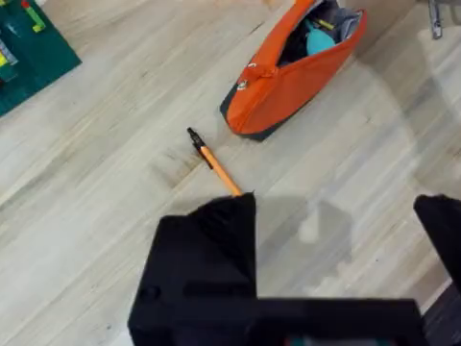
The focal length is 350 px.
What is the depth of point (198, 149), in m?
0.474
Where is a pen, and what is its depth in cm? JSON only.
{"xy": [198, 143], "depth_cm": 47.3}
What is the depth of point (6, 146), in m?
0.463
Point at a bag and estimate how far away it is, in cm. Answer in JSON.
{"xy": [285, 75], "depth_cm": 40.8}
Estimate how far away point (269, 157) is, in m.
0.486
